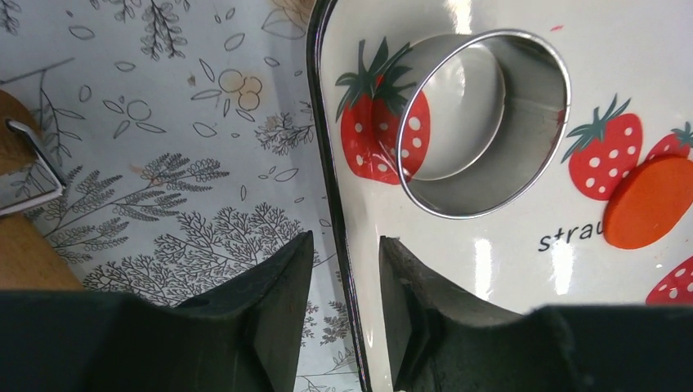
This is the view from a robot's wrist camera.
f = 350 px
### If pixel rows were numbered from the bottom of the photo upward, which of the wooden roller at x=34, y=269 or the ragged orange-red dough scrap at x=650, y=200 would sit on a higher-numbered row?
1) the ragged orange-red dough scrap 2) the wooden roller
1

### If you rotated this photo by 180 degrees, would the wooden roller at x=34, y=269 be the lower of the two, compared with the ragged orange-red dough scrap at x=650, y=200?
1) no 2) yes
1

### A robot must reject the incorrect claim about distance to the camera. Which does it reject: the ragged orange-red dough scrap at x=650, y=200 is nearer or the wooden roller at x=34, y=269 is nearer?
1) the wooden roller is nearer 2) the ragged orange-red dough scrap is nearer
2

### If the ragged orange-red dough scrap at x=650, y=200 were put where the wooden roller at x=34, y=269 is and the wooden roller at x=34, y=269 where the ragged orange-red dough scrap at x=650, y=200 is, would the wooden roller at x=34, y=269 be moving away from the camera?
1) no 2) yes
2

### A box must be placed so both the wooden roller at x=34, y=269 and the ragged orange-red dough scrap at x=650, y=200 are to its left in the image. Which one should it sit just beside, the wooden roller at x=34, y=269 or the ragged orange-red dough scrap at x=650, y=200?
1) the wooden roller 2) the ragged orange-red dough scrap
2

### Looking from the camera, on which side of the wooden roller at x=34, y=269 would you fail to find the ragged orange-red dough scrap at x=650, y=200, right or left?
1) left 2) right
1

